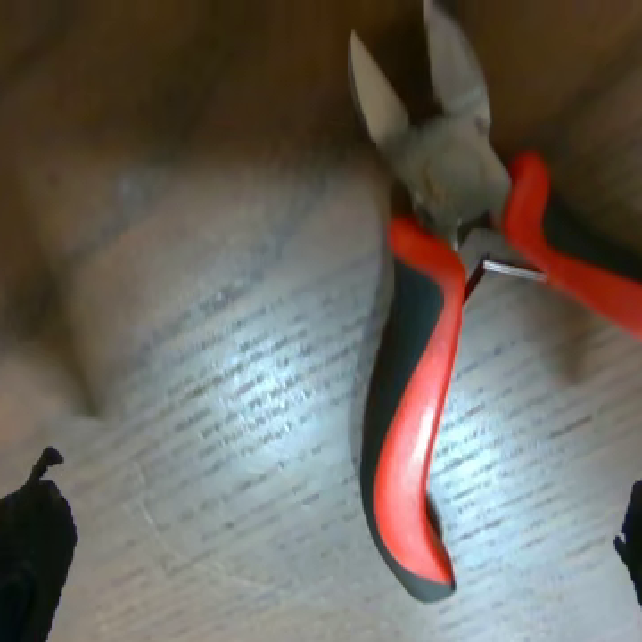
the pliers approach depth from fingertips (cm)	1
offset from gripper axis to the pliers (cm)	right by 2; up by 5
